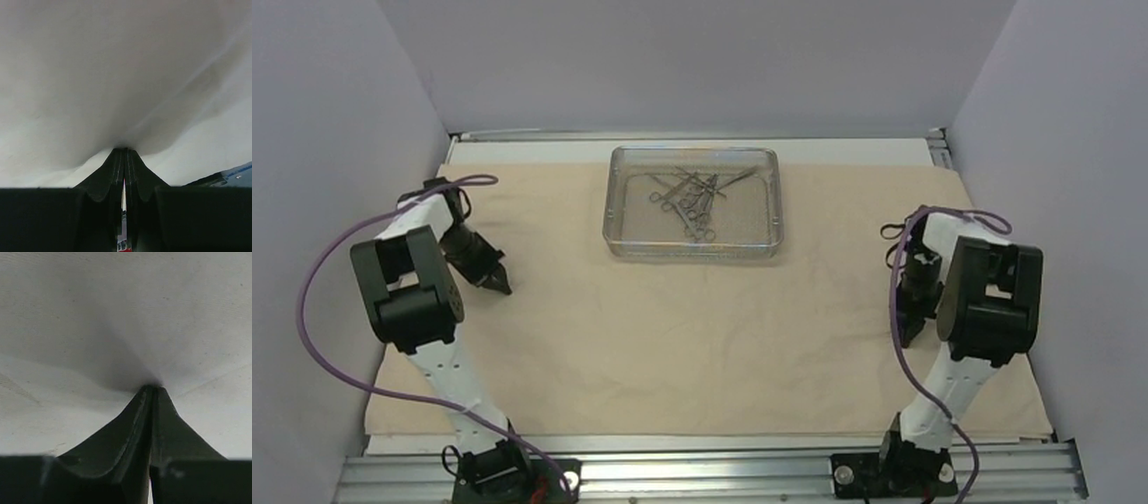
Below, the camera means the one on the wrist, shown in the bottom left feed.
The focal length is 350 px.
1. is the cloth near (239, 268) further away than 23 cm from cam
no
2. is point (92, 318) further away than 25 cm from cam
no
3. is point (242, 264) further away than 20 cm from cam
no
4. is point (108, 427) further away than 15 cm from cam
no
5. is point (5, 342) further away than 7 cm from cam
yes
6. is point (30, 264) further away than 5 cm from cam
yes
